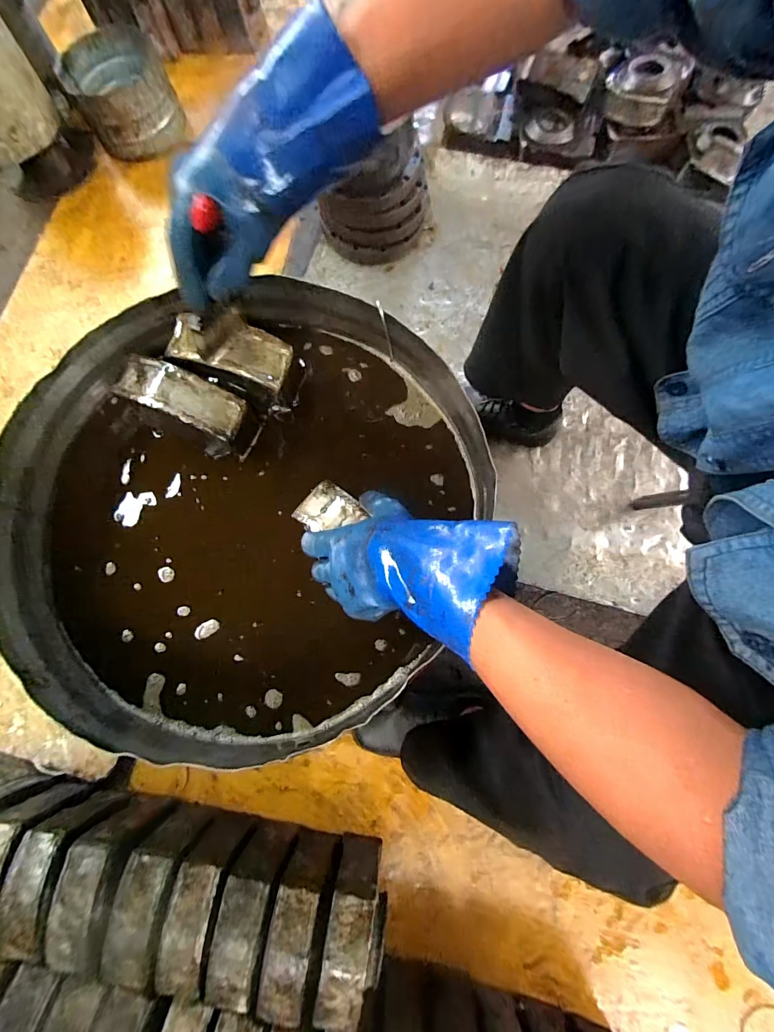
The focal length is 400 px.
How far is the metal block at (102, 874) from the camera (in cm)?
63.5
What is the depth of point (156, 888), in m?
0.584
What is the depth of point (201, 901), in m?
0.589
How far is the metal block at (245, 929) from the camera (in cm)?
63.1
